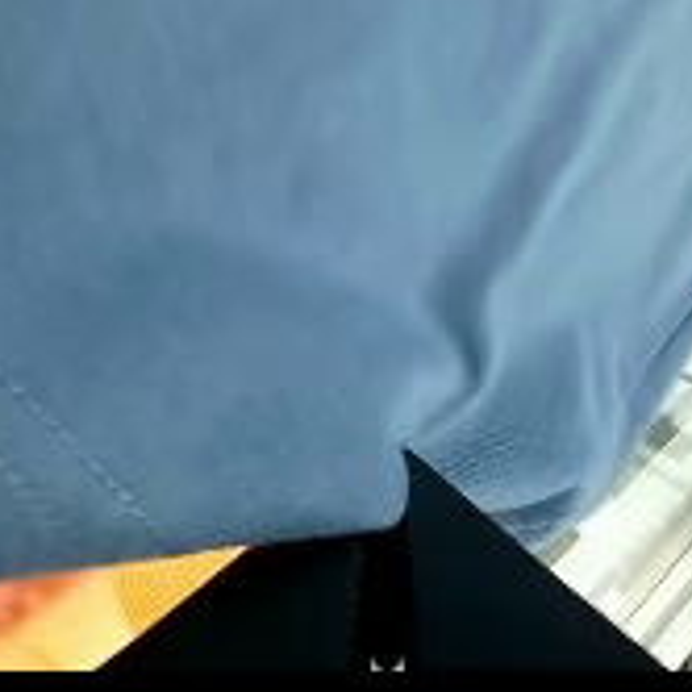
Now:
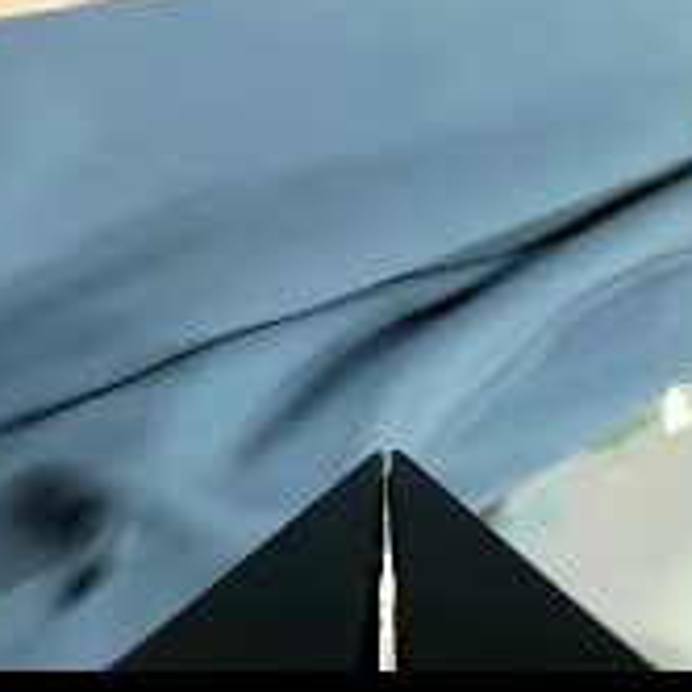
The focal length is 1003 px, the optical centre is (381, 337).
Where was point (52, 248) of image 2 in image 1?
out of view
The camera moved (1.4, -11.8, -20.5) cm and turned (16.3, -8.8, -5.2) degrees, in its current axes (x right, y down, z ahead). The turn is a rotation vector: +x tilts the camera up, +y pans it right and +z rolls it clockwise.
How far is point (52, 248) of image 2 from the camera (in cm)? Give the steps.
Match in image 1: out of view, so can't triangulate
Depth by eye ≈ 23.5 cm
